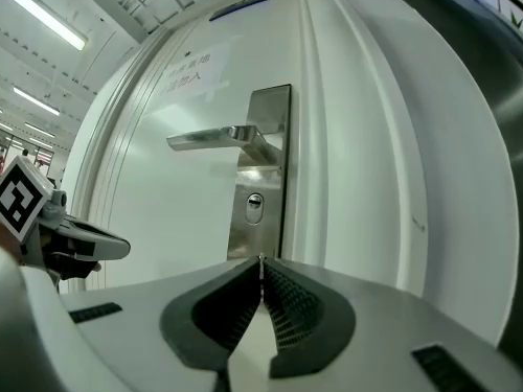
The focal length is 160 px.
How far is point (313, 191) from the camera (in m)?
0.16
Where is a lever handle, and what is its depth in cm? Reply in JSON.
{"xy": [245, 137], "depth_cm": 16.9}
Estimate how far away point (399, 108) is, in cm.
12.3
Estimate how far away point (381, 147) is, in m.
0.13
